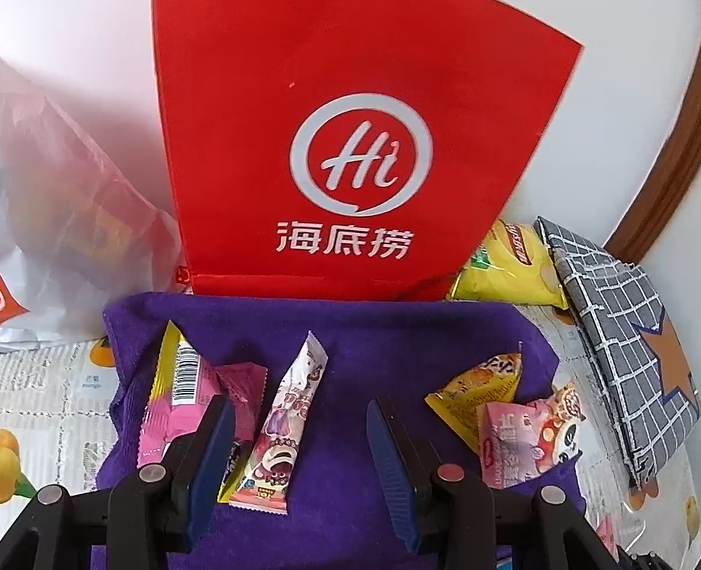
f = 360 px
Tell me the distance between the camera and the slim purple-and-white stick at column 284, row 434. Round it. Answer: I'd say 21 cm.
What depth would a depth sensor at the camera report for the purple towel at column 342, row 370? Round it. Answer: The depth is 27 cm.
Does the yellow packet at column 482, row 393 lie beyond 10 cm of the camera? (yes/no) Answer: Yes.
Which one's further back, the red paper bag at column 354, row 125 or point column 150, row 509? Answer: It would be the red paper bag at column 354, row 125.
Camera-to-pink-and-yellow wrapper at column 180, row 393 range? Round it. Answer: 17 cm.
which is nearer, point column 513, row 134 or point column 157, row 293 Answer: That would be point column 513, row 134.
